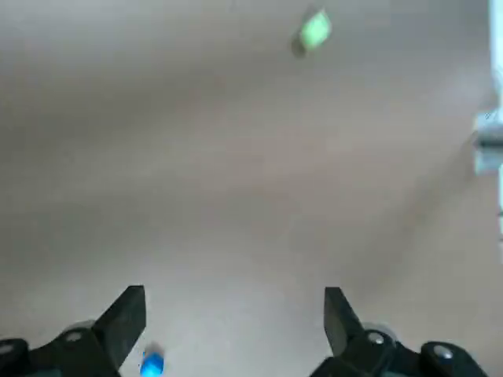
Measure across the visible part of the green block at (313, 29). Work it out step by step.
Real size ≈ 2.7 cm
Edge pixels: (307, 22), (324, 40)
Size in the image = √((324 − 307)² + (40 − 22)²) = 25 px
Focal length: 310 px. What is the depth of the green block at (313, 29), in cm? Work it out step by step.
Distance from the camera = focal length × real size / size in the image = 310 × 2.7 / 25 = 33.5 cm
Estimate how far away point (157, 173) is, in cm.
34.7
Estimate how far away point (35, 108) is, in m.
0.311
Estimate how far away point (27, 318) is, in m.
0.358
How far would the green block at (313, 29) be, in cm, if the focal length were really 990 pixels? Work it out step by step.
Distance from the camera = focal length × real size / size in the image = 990 × 2.7 / 25 = 106.9 cm
